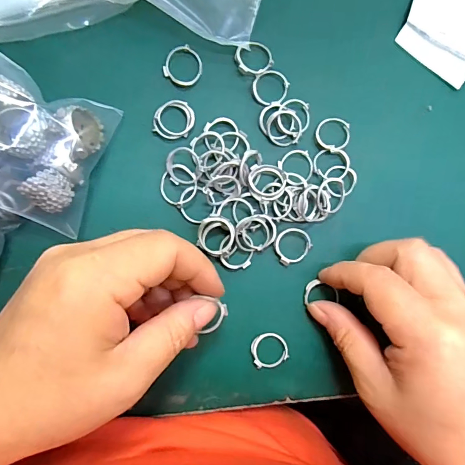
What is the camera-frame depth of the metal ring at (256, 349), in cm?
23.3
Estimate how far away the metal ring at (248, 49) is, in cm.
23.1
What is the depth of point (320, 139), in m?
0.235
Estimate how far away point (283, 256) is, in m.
0.232
